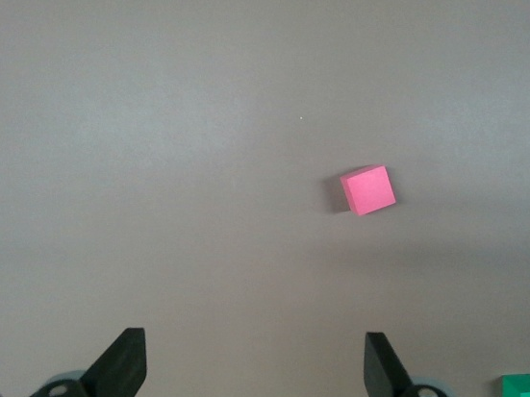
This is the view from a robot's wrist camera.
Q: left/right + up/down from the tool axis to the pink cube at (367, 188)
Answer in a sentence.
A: In the wrist camera view, aligning the jaws with the pink cube at (367, 188) takes a move of 14 centimetres right and 6 centimetres up.
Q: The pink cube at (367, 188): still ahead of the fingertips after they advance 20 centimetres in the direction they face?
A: Yes.
